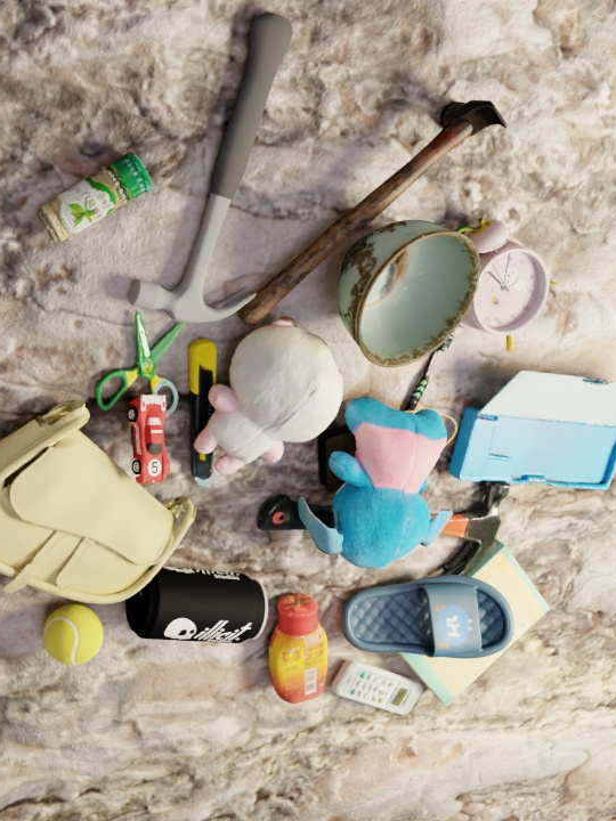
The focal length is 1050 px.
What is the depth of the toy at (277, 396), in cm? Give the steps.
Edges: (314, 334), (222, 473)
True span ≈ 17.8 cm
Span in the image = √((314 - 222)² + (473 - 334)²) = 167 px
Depth = focal length × true span / span in the image = 1050 × 17.8 / 167 = 111.9 cm
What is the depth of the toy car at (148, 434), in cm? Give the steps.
Edges: (146, 394), (152, 484)
True span ≈ 9.4 cm
Span in the image = √((152 - 146)² + (484 - 394)²) = 90 px
Depth = focal length × true span / span in the image = 1050 × 9.4 / 90 = 109.7 cm
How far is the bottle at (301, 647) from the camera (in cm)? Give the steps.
Edges: (298, 592), (298, 703)
True span ≈ 13.6 cm
Span in the image = 703 - 592 = 111 px
Depth = focal length × true span / span in the image = 1050 × 13.6 / 111 = 128.6 cm
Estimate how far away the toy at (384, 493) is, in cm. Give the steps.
Edges: (371, 397), (371, 568)
True span ≈ 19.4 cm
Span in the image = 568 - 397 = 171 px
Depth = focal length × true span / span in the image = 1050 × 19.4 / 171 = 119.1 cm
